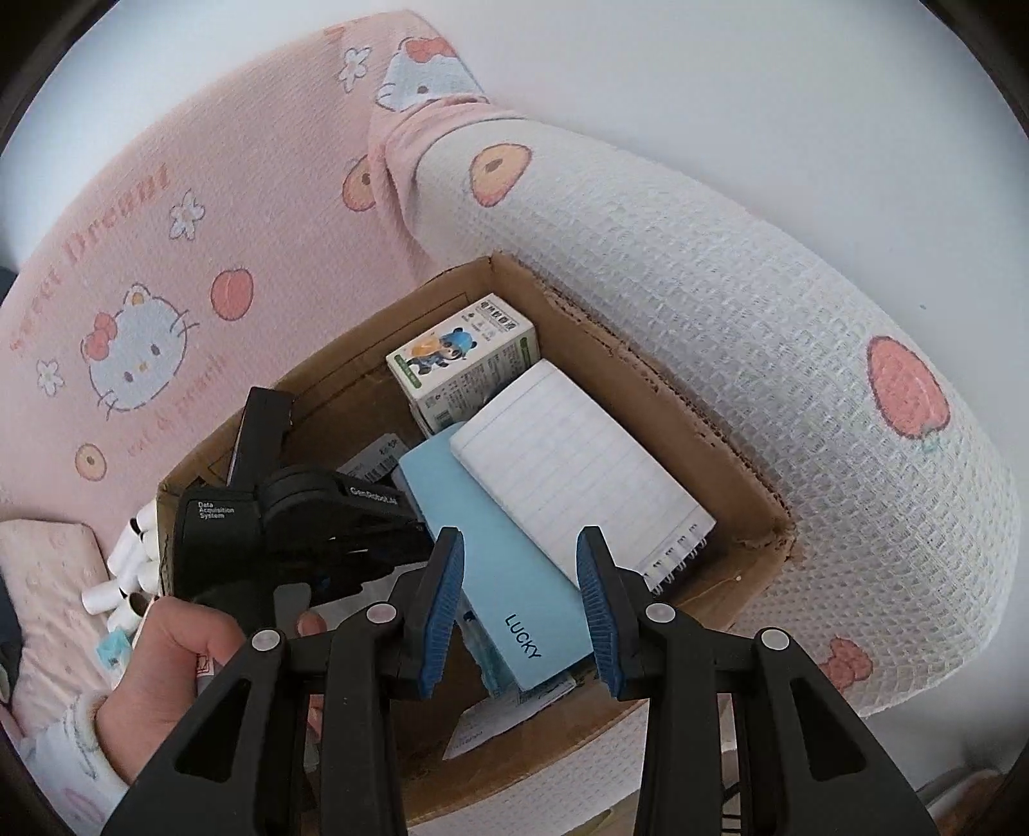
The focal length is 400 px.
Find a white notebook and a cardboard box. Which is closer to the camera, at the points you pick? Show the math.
White notebook: pixel (545, 451), depth ~ 20.2 cm
Cardboard box: pixel (458, 364), depth ~ 22.5 cm
Comparison: 20.2 < 22.5
Answer: white notebook
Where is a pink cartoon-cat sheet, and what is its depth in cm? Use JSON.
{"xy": [244, 233], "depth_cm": 37.8}
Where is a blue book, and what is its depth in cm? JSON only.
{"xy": [523, 602], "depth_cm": 18.1}
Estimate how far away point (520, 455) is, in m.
0.20
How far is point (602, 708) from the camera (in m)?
0.12
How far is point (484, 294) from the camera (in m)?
0.25
